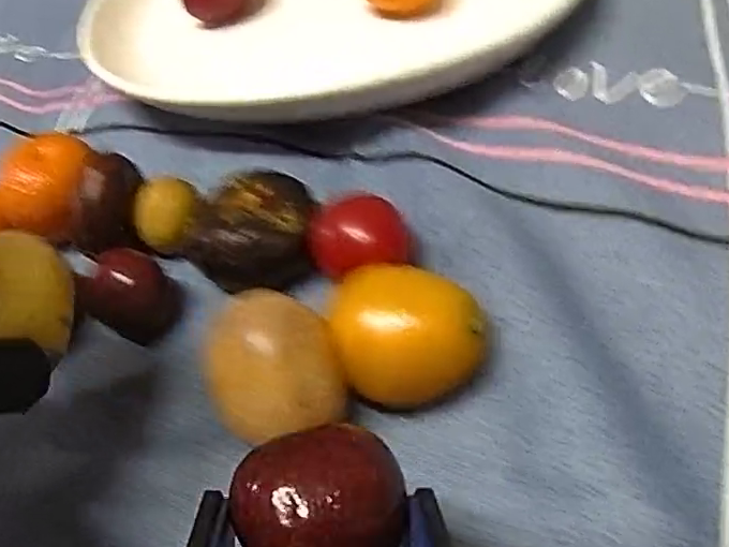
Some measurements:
**Question:** Would the dark red fruit at x=316, y=502 need a longer hook than the yellow fruit at x=405, y=333 to pull it in to the camera?
**Answer:** no

**Question:** Considering only the dark red fruit at x=316, y=502 and the yellow fruit at x=405, y=333, is the yellow fruit at x=405, y=333 in the background or the foreground?
**Answer:** the background

